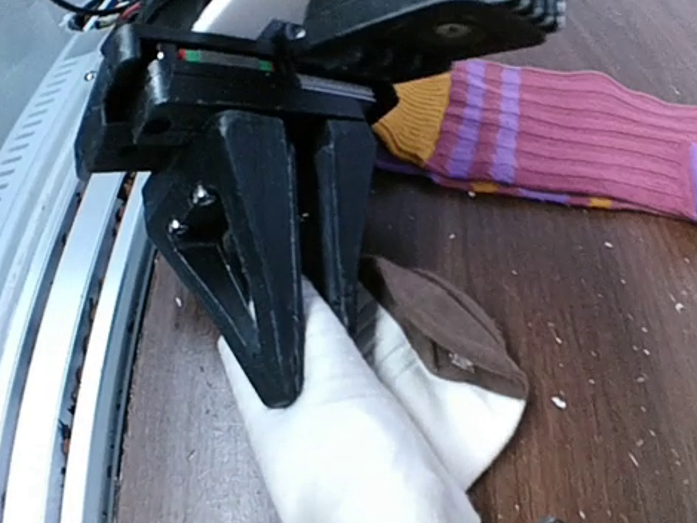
What's the distance from my viewpoint to the spot at pixel 669,405, in cm? Answer: 14.9 cm
What's the distance from my viewpoint to the spot at pixel 143,110, in cm? Answer: 11.9 cm
What's the distance from my viewpoint to the spot at pixel 516,86, in cm? Answer: 23.8 cm
What's the distance from my viewpoint to the spot at pixel 183,234, in cm? Answer: 15.3 cm
What's the distance from my viewpoint to the spot at pixel 493,316, in cm? Answer: 17.8 cm
What's the distance from my viewpoint to the spot at pixel 92,111, in cm? Answer: 13.2 cm
Could you estimate how far the spot at pixel 344,39 is from the camera, in cm? Answer: 10.4 cm
Please determine how far apart the spot at pixel 344,39 and the spot at pixel 143,110 are. I need it in cm. Answer: 5.5 cm
